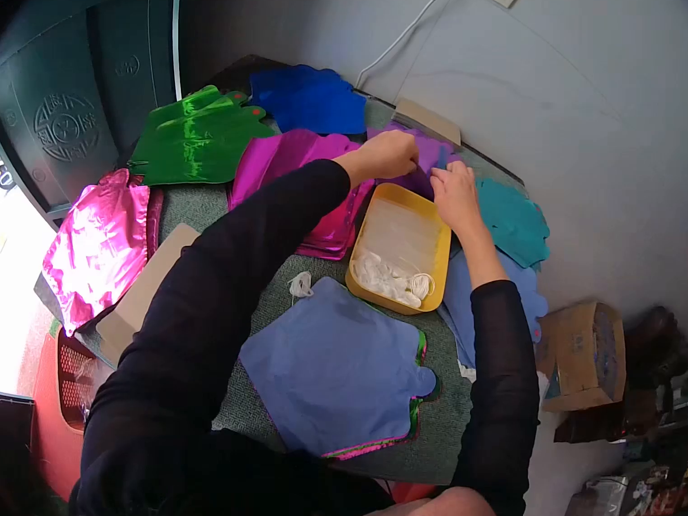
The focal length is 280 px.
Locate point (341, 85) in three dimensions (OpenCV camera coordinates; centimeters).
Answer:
(-1.3, -42.0, 58.3)

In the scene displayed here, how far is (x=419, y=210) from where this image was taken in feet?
1.411

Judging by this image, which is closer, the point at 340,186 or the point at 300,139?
the point at 340,186

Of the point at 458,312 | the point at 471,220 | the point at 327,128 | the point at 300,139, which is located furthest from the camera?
the point at 327,128

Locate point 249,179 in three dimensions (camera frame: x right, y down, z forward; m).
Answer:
(-0.148, -0.121, 0.402)

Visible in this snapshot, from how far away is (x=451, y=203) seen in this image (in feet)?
1.207

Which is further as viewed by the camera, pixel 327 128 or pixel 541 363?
pixel 541 363

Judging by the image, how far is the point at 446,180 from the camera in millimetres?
382

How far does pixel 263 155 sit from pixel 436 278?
0.339 meters

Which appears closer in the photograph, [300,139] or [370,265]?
[370,265]

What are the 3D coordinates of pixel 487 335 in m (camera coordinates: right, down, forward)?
(0.172, 0.094, 0.295)

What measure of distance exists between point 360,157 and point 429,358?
0.301 meters

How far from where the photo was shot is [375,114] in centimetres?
60.7

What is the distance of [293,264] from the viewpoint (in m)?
0.394

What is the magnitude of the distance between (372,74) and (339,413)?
0.745 m

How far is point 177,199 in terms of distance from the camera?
0.384 m

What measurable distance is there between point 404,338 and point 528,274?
0.303 m

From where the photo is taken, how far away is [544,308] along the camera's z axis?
0.433 meters

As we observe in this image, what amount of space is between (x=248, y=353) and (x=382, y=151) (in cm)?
31.4

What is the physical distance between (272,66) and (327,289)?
61.5 cm

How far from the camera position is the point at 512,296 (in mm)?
304

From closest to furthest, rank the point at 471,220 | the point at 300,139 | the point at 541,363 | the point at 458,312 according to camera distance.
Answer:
the point at 471,220
the point at 458,312
the point at 300,139
the point at 541,363

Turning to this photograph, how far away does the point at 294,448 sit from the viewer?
11.01 inches
